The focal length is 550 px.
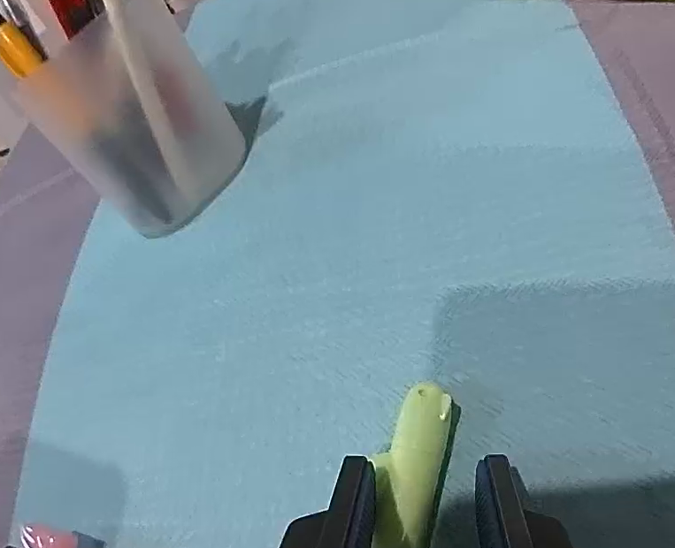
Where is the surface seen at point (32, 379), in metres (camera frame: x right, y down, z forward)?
(-0.141, 0.043, 0.218)

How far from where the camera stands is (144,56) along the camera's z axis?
18.5cm

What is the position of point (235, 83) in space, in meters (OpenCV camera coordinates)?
(-0.059, -0.106, 0.289)

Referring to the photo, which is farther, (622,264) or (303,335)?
(303,335)

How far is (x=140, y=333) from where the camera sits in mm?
203

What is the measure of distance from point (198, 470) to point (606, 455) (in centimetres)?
11.8

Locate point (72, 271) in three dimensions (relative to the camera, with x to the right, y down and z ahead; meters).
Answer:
(-0.133, -0.004, 0.250)

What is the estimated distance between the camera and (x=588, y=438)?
0.389 ft

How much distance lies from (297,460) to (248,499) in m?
0.019

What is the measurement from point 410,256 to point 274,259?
0.168ft

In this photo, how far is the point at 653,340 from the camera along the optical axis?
12.5 cm

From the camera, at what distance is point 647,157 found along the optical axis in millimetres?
160

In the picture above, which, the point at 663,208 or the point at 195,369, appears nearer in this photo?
the point at 663,208

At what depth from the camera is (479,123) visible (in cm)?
19.7

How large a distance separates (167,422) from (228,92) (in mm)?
187

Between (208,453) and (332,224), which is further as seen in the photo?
(332,224)

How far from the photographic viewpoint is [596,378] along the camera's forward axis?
12.6 cm

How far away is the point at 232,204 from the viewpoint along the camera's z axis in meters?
0.224

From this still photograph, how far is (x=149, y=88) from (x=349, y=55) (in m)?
0.110

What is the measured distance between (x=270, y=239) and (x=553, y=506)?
0.443 ft

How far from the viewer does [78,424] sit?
0.190 m

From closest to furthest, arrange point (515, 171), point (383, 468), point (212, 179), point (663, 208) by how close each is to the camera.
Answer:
point (383, 468) → point (663, 208) → point (515, 171) → point (212, 179)

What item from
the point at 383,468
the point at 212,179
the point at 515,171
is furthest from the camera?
the point at 212,179
